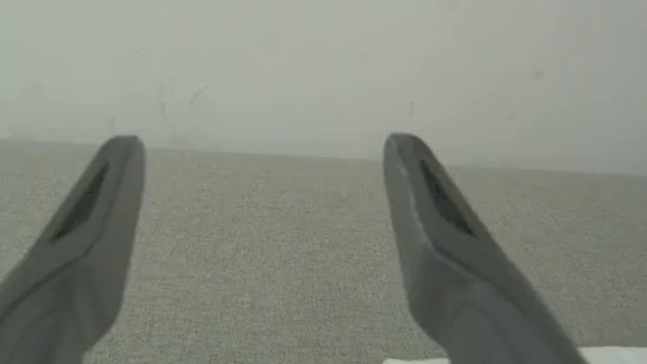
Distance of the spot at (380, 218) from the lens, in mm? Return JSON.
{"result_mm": 442}
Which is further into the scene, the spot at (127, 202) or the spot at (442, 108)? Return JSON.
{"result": "spot at (442, 108)"}
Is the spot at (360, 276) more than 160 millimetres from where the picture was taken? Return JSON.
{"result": true}
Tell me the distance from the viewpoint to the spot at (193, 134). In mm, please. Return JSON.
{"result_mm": 678}
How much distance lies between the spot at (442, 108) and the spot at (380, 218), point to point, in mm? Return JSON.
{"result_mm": 259}
